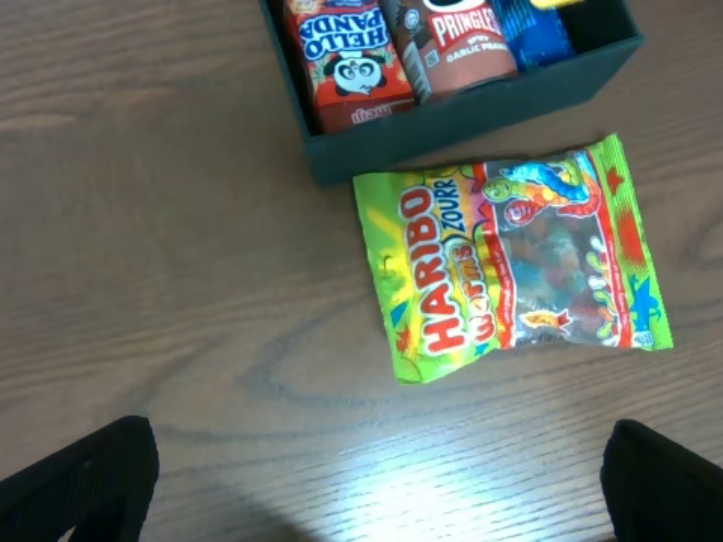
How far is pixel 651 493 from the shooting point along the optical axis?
78mm

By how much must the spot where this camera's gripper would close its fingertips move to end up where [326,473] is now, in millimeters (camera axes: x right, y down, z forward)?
(-25, 97, 222)

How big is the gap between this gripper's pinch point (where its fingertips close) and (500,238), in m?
0.229

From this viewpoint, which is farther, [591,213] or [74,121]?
[74,121]

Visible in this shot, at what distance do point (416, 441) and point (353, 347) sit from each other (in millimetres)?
74

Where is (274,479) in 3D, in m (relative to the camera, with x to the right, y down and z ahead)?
(-0.056, 0.135, 0.318)

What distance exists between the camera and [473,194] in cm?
30.8

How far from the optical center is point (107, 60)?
1.175 ft

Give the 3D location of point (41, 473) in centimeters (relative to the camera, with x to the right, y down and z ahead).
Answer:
(-4.5, 2.9, 7.0)

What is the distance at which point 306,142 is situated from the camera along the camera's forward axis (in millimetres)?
263

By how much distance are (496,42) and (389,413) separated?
23.6cm

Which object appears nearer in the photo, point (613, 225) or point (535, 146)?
point (613, 225)

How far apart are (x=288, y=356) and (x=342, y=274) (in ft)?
0.213

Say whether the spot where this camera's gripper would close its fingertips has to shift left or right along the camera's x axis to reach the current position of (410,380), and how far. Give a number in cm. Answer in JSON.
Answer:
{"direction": "right", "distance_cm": 2.7}

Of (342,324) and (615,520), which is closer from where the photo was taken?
(615,520)

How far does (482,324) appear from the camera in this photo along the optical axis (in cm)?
28.8

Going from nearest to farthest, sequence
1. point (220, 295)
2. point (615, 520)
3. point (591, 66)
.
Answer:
point (615, 520) → point (591, 66) → point (220, 295)

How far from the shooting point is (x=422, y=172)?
32.8 centimetres

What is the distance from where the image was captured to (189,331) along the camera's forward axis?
332 mm

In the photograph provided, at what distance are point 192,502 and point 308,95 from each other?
0.272 meters

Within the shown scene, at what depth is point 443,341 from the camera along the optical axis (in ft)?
0.945

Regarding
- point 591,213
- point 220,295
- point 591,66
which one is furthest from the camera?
point 220,295

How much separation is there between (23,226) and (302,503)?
0.269 meters

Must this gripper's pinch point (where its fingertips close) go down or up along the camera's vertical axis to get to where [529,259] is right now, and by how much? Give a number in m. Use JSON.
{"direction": "up", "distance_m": 0.041}

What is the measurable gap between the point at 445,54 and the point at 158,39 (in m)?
0.215

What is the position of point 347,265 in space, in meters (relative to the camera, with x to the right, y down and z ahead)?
(-0.010, -0.004, 0.333)

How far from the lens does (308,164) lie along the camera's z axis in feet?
1.124
